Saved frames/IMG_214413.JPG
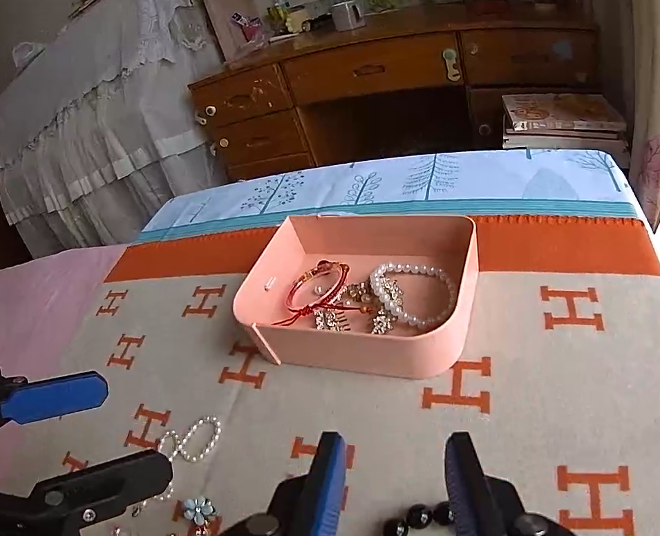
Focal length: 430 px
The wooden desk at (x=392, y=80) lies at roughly 106.0 centimetres from the camera.
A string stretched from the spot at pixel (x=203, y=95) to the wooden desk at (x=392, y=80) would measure 60.8 centimetres.
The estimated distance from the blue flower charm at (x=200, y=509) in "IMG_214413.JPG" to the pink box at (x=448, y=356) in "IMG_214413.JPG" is 20.2 centimetres.
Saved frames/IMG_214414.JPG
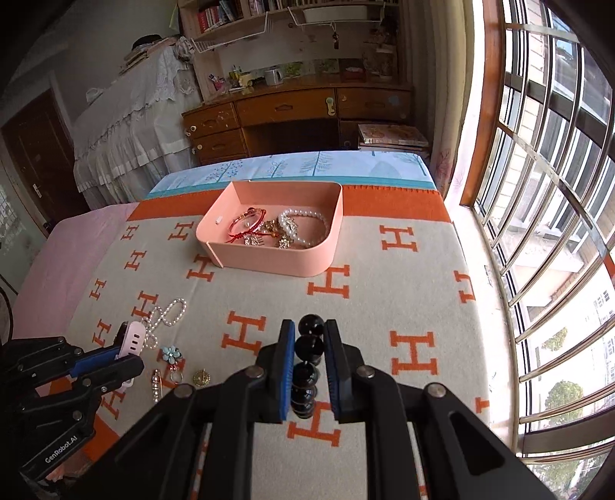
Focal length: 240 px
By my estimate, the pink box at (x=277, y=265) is 26.5 centimetres from the camera.
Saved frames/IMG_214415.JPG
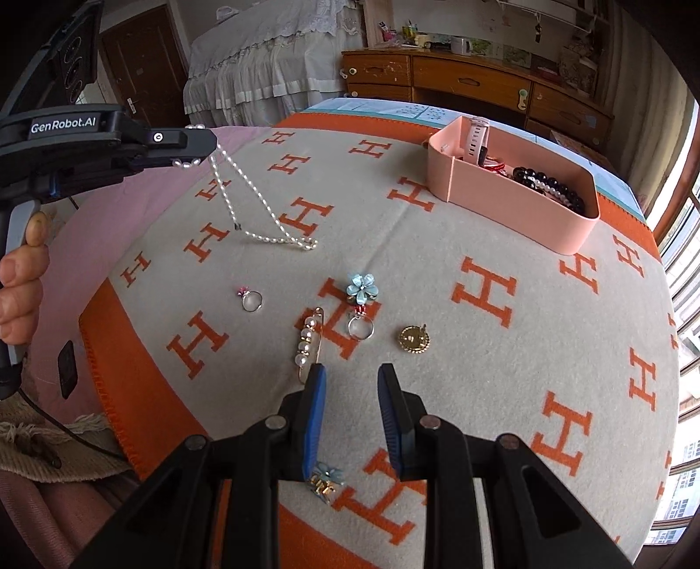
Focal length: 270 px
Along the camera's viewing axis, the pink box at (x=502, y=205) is 19.4 centimetres out.
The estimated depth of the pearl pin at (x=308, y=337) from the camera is 17.1 centimetres.
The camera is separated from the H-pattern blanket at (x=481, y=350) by 15.3 centimetres.
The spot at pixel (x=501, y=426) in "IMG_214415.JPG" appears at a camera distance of 12.6 centimetres.
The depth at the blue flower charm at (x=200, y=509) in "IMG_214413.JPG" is 24.4 centimetres.
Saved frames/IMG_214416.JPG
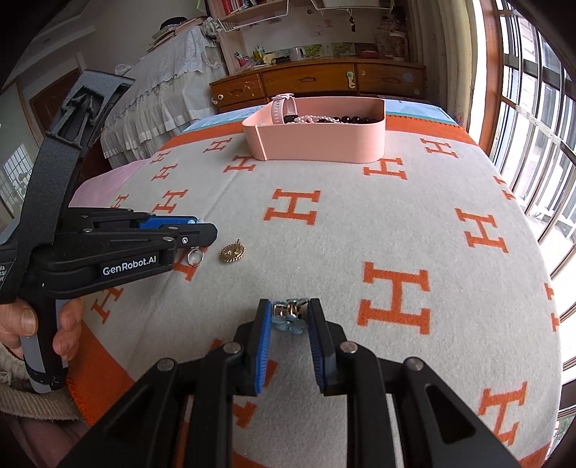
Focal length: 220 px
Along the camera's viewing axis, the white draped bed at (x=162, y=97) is 104.2 centimetres out.
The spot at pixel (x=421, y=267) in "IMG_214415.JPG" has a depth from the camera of 19.3 centimetres.
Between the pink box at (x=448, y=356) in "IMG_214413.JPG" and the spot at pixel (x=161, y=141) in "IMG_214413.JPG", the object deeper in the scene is the spot at pixel (x=161, y=141) in "IMG_214413.JPG".
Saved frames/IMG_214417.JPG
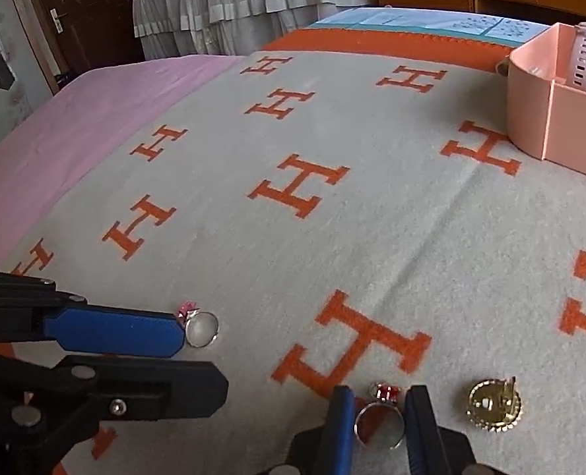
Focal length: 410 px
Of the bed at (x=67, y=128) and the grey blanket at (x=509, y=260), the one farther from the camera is the bed.
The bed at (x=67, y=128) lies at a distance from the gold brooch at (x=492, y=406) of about 120.8 centimetres.
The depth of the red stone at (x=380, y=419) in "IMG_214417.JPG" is 11.9 centimetres.
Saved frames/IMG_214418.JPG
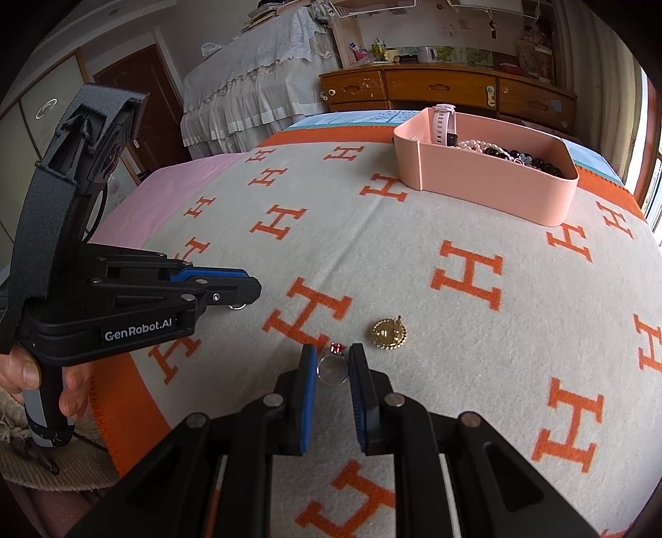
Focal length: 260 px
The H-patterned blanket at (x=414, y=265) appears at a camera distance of 16.0 centimetres.
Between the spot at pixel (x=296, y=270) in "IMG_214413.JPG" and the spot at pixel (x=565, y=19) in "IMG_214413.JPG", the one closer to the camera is the spot at pixel (x=296, y=270) in "IMG_214413.JPG".
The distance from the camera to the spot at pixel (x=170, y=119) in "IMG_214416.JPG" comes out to 113.6 centimetres.
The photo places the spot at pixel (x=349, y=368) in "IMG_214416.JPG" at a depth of 7.0 centimetres.
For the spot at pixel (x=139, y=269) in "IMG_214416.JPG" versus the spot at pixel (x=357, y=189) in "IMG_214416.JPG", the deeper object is the spot at pixel (x=357, y=189) in "IMG_214416.JPG".
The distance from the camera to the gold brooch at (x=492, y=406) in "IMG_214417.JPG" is 10.6 centimetres.
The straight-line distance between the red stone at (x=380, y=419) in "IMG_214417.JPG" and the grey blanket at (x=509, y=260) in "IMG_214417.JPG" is 8.5 centimetres.
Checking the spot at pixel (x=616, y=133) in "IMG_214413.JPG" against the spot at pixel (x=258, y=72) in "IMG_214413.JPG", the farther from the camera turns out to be the spot at pixel (x=258, y=72) in "IMG_214413.JPG".
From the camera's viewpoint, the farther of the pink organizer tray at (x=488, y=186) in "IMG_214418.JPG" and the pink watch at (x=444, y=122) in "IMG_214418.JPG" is the pink watch.
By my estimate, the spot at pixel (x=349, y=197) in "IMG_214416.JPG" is 18.7 centimetres from the camera.
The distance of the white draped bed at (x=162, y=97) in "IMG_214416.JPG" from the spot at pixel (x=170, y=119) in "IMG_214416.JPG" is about 18.5 centimetres.
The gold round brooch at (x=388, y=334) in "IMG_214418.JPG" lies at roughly 12.9 centimetres from the camera.
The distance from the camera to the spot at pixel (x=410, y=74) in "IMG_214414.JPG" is 75.9 centimetres.
